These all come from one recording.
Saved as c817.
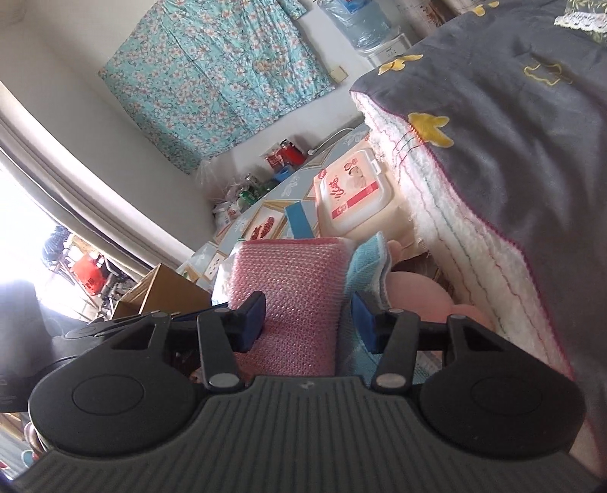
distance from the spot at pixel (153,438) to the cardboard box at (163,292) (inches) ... 18.3
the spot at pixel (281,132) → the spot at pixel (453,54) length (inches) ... 64.0
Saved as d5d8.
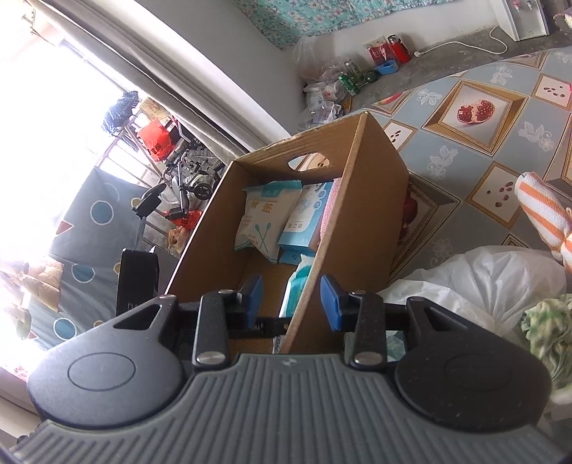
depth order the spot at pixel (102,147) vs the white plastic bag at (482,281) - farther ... spot at pixel (102,147)
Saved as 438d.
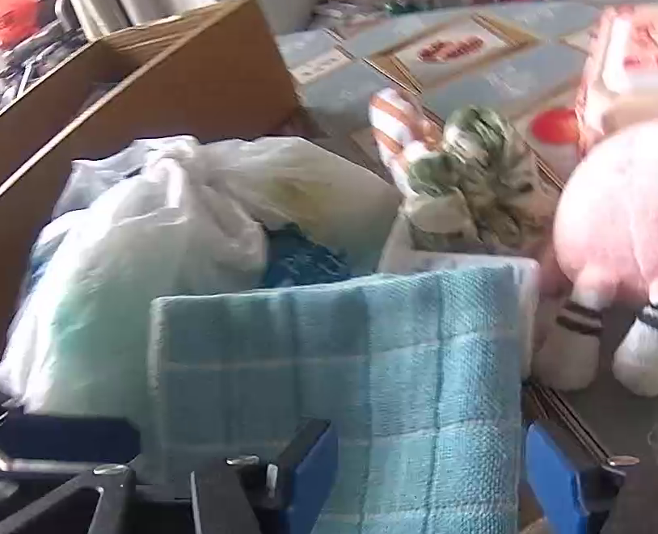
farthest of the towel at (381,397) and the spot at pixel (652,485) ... towel at (381,397)
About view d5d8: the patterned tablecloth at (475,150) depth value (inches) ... 12.5
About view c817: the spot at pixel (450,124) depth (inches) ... 9.2
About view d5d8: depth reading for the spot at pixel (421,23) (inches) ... 47.1
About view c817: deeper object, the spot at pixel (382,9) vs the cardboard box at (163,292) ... spot at pixel (382,9)
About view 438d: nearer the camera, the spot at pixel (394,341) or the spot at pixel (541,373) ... spot at pixel (394,341)
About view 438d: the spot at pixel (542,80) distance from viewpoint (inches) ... 19.8
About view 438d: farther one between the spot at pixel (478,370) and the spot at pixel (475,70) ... spot at pixel (475,70)
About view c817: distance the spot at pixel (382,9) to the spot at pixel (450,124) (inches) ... 56.2
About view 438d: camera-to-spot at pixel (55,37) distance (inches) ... 79.5
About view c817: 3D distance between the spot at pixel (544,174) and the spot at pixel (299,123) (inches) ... 71.0
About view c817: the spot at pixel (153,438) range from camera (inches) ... 1.4
